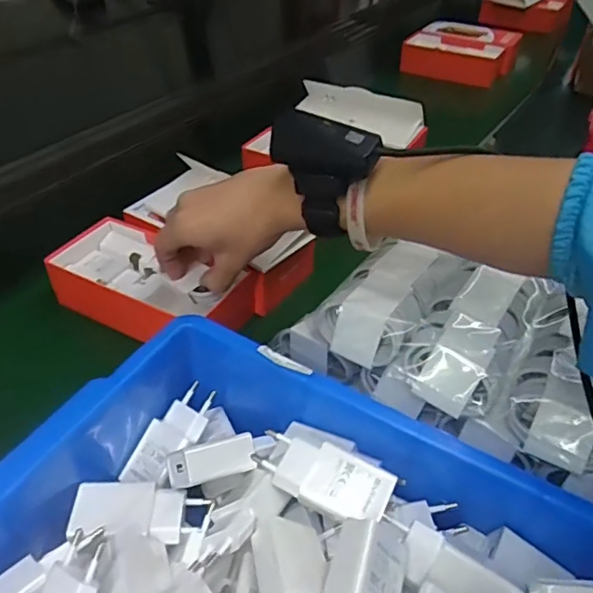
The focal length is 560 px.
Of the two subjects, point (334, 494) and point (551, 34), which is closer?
point (334, 494)

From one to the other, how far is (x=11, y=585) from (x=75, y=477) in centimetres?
7.0

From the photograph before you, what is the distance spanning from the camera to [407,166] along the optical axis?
15.78 inches

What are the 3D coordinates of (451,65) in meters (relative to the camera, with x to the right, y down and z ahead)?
(0.280, -0.418, 1.013)

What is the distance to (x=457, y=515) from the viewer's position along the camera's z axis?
355mm

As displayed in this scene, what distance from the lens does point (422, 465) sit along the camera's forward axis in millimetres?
365

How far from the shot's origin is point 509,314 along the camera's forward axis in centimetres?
41.6

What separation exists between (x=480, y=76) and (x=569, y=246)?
2.585 feet

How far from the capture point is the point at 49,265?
51.9cm

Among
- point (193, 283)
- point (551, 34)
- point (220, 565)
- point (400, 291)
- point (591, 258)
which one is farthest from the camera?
point (551, 34)

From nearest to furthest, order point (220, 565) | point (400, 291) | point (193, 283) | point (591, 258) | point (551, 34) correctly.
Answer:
point (591, 258) < point (220, 565) < point (400, 291) < point (193, 283) < point (551, 34)

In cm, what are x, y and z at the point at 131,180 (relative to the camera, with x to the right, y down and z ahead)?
(-23.5, -16.6, 79.9)

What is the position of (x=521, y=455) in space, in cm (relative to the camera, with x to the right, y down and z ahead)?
(14.6, 10.3, 36.4)

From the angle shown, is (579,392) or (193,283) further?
(193,283)

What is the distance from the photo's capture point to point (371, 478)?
12.43 inches

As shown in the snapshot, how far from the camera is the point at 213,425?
0.41 meters

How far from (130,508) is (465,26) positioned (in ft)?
3.58

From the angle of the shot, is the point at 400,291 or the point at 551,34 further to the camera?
the point at 551,34

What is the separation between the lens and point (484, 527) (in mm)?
350

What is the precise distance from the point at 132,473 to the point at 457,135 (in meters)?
0.89

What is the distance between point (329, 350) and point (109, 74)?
1034 millimetres

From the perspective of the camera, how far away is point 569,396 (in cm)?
34.6

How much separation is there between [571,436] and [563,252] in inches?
4.43
